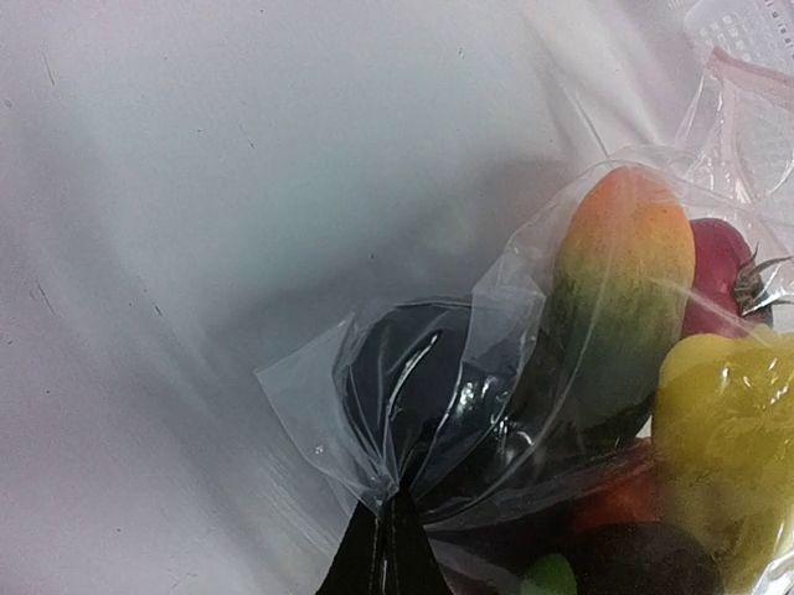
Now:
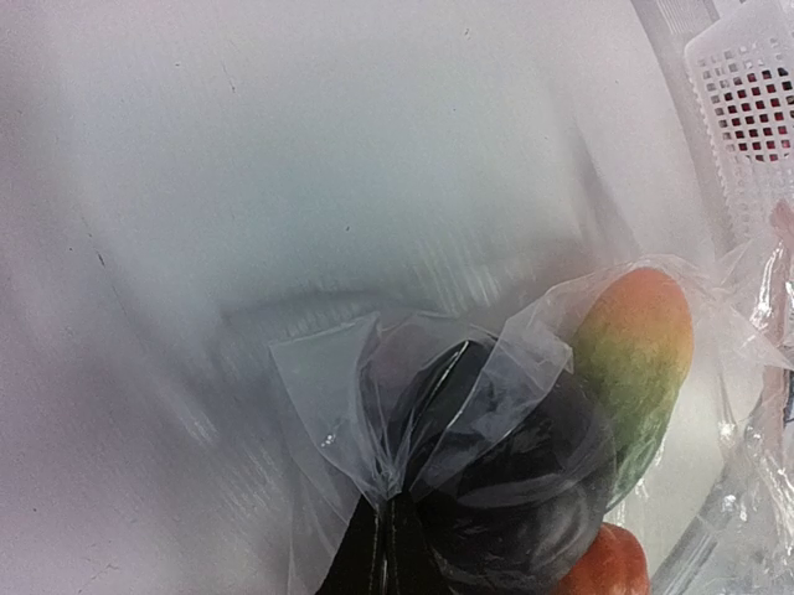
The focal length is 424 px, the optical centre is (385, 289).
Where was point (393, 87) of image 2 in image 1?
[392, 123]
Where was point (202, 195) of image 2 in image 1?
[236, 248]
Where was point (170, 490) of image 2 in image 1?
[237, 502]
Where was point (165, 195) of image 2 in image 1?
[204, 253]
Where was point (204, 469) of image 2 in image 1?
[265, 481]
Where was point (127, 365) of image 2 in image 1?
[190, 399]
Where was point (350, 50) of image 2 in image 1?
[347, 95]
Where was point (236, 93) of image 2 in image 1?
[251, 154]
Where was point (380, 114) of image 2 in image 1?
[383, 151]
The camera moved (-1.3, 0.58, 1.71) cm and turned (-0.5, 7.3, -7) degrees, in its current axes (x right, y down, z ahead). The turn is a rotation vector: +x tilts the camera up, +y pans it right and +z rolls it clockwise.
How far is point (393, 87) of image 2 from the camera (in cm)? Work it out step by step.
Same point in image 1: (392, 123)
Lens distortion: too large to triangulate
Depth by eye ~ 14.7 cm
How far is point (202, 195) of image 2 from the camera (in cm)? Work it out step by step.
Same point in image 1: (236, 248)
Lens distortion: too large to triangulate
Depth by eye ~ 12.1 cm
